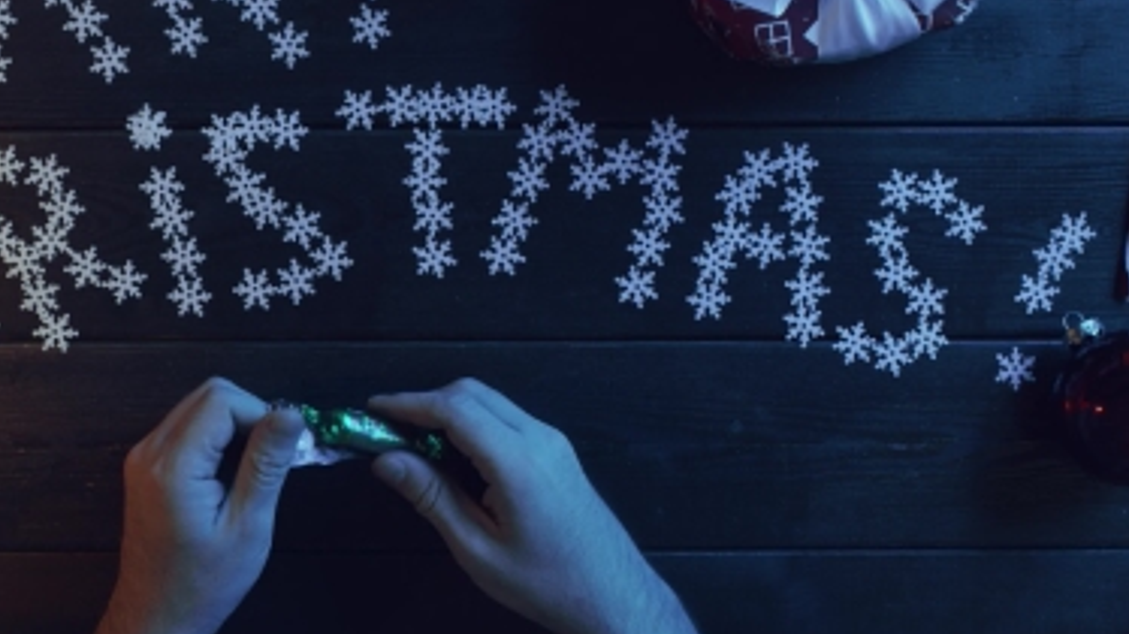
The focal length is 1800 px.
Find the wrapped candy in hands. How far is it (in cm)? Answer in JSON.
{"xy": [357, 436], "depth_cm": 78.3}
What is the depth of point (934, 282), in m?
0.835
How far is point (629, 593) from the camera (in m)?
0.792
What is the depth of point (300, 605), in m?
0.854
